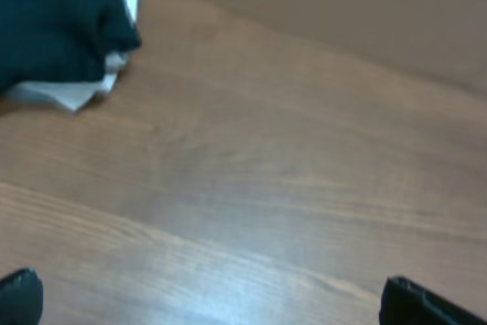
Query: In the gripper's frame of reference, is the black garment seen at (4, 20) up or down from the jaws' axis, and how much, in metres?
Result: 0.046 m up
Query: Is the target, the black garment seen at (4, 20), left or right of where the fingers are?
Result: left
Query: From the fingertips, how far forward (along the gripper axis) is the black garment seen at (4, 20), in metres?
Result: approximately 0.301 m
